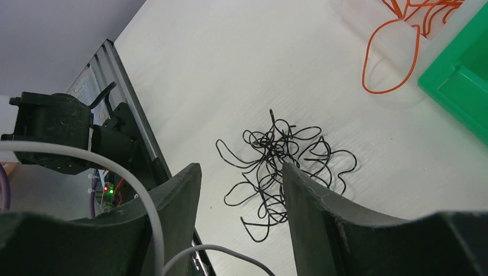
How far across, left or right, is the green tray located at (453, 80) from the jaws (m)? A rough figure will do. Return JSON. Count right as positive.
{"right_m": 0.15}

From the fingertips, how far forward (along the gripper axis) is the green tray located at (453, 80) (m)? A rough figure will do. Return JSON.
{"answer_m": 0.06}

